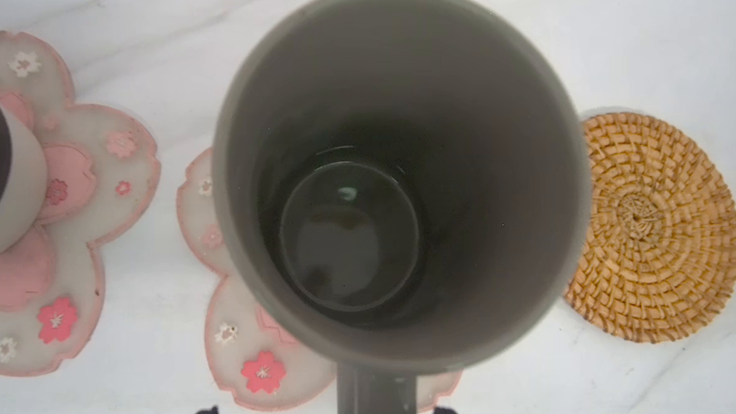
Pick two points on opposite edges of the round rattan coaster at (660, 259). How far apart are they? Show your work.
Real span ≈ 10.2 cm
Edges: (645, 341), (668, 124)
Span in pixels = √((668 - 645)² + (341 - 124)²) = 218 px
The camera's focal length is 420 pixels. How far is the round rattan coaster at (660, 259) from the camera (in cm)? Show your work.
Depth = focal length · real span / span in pixels = 420 · 10.2 / 218 = 19.7 cm
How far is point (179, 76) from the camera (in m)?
0.207
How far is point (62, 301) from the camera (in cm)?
18.4
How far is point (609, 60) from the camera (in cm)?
22.3
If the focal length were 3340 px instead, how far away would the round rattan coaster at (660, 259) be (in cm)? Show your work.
Depth = focal length · real span / span in pixels = 3340 · 10.2 / 218 = 156.3 cm
